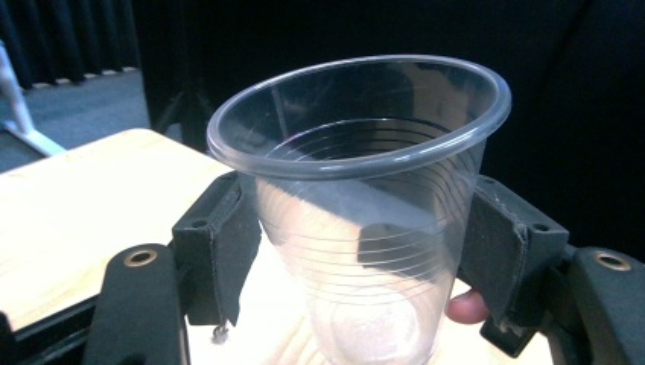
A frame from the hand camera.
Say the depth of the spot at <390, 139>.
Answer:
12.4 centimetres.
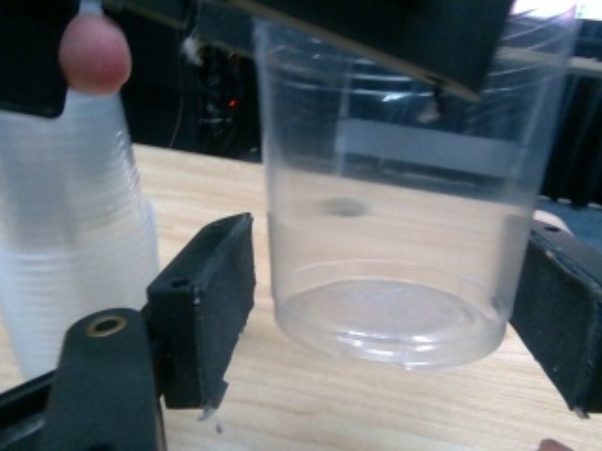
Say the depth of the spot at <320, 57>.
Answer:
8.1 centimetres.
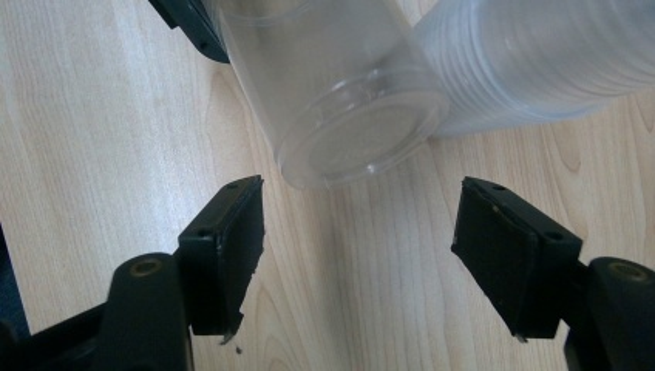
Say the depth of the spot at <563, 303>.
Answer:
7.0 centimetres.
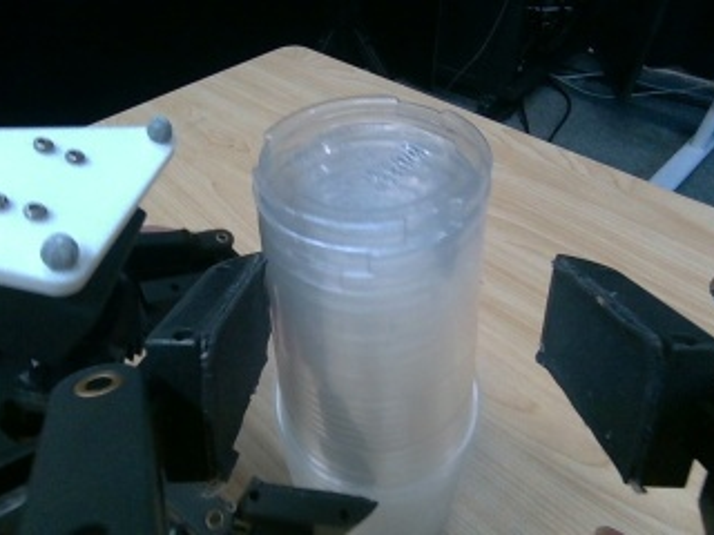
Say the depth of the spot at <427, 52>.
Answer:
151.8 centimetres.
